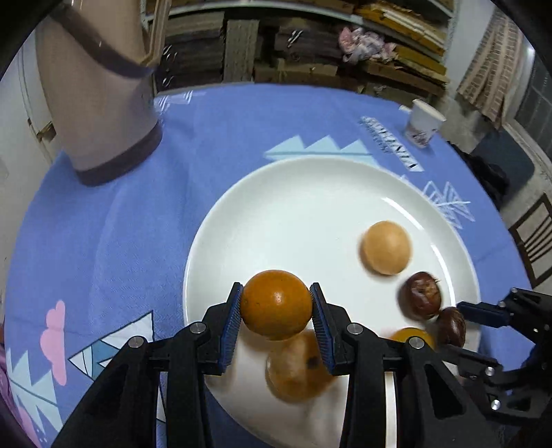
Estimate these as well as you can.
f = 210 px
To push the paper cup toward the orange fruit at x=276, y=302, which side of the paper cup does my hand go on, left or right, from the camera's view?
Right.
To place a cup beside the paper cup on the side away from the orange fruit at x=276, y=302, should it go left or right of the paper cup in the image?
Right.
If this image were displayed normally, would the tall beige thermos jug show up on the left or right half?
Left.
Making a collage where they overlap and the real depth order is kept, which of the orange fruit at x=276, y=302 or the tall beige thermos jug goes in front?
The orange fruit.
Suppose one were moved onto the camera's line of sight to the other, both keeping their distances. Which of the tall beige thermos jug or the orange fruit at x=276, y=302 would do the blocking?
The orange fruit.
